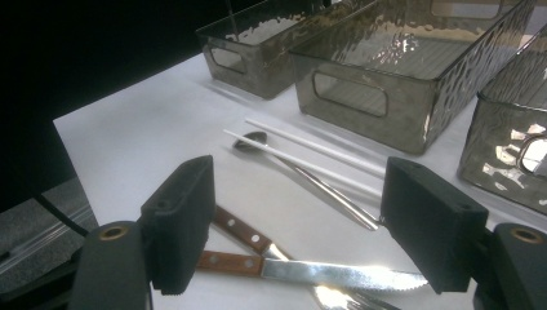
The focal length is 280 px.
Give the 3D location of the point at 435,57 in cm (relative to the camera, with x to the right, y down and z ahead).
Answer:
(22.0, -13.3, 37.8)

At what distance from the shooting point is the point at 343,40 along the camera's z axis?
0.352 metres

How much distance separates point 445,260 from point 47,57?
1358 mm

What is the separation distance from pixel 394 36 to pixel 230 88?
26.4cm

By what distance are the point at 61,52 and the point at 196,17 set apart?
20.75 inches

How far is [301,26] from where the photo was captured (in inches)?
14.34

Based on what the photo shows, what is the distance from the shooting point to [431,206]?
7.4cm

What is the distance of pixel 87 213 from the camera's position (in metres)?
1.230

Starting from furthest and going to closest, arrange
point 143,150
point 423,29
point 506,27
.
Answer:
point 423,29 → point 143,150 → point 506,27

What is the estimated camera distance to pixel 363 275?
179 mm

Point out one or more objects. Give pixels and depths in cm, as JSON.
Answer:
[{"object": "knife", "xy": [310, 270], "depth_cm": 18.7}]

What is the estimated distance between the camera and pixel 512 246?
0.192 feet

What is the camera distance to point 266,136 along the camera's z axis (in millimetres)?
315

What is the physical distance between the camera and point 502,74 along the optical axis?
0.197 metres

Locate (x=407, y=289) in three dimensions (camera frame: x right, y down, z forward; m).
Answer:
(0.083, 0.084, 0.173)

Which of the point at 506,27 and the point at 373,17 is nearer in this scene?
the point at 506,27

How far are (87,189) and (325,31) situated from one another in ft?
1.063

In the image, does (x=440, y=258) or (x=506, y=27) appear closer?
(x=440, y=258)
